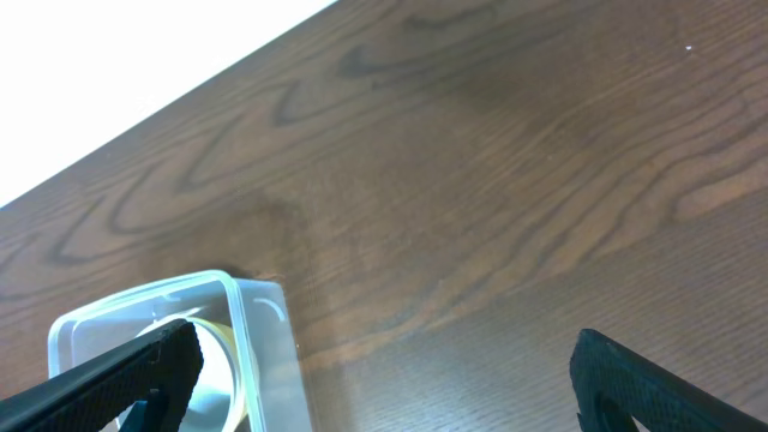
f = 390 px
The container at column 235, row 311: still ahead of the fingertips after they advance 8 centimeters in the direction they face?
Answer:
yes
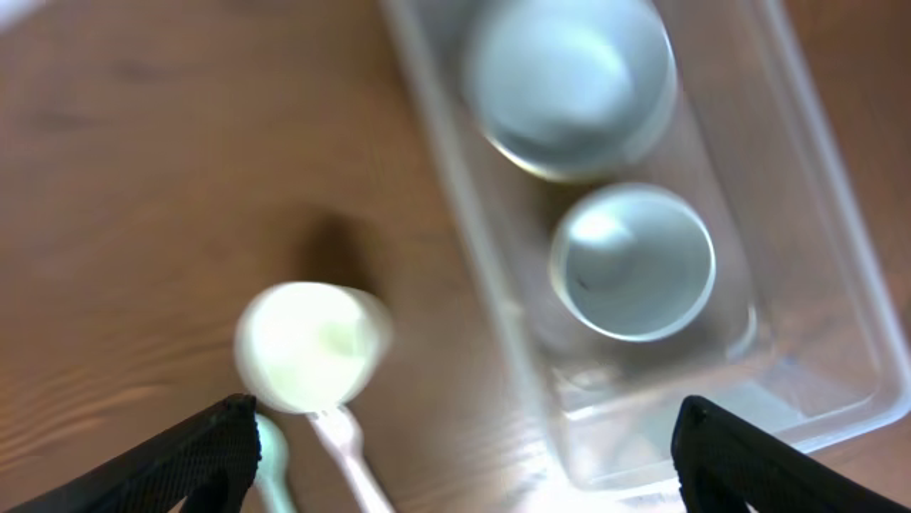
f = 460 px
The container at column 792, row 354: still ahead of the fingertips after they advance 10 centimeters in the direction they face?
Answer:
yes
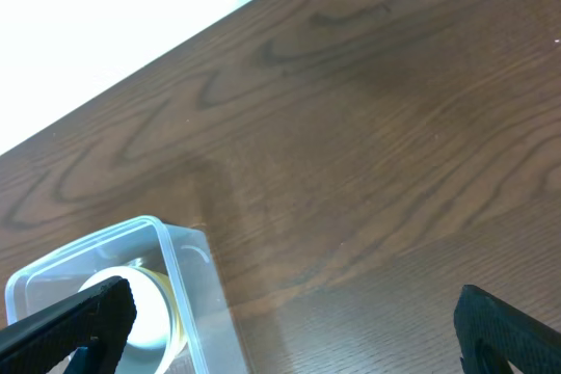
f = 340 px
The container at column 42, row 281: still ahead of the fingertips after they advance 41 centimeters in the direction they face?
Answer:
no
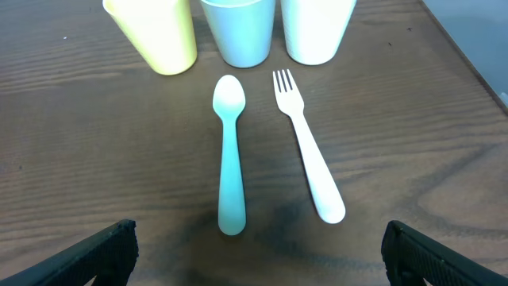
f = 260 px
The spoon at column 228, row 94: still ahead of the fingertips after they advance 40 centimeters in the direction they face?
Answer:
no
